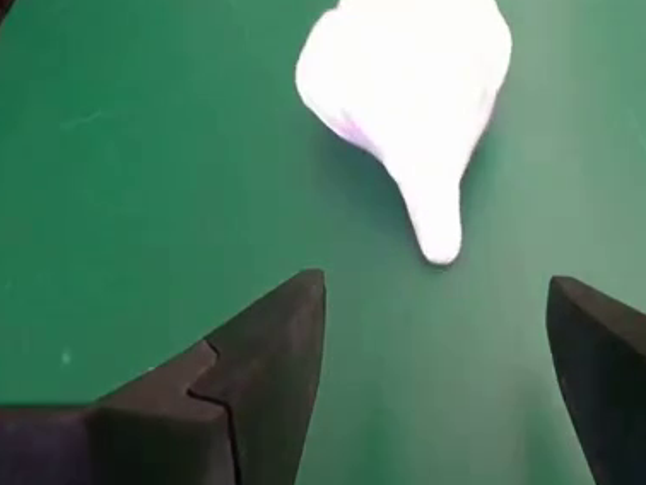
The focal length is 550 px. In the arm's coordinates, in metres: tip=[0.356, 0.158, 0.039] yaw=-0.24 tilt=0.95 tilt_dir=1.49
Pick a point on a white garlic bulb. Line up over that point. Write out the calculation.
White garlic bulb: at (414, 69)
Going straight down, the gripper lands at: (463, 351)
Gap right in the picture ≈ -0.003 m
Gap up in the picture ≈ 0.060 m
Picture right, in the arm's axes = (cos(yaw), sin(yaw)) = (cos(-0.24), sin(-0.24)) = (0.971, -0.238)
Picture up, in the arm's axes = (-sin(yaw), cos(yaw)) = (0.238, 0.971)
Move = gap right · picture right + gap up · picture up = -0.003 · (0.971, -0.238) + 0.060 · (0.238, 0.971) = (0.011, 0.059) m
New position = tip + move = (0.356, 0.158) + (0.011, 0.059) = (0.367, 0.217) m
Distance to move = √(0.011² + 0.059²) = 0.060 m
Lined up to begin with (within 0.02 m)? 0.060 ≥ 0.02, so no
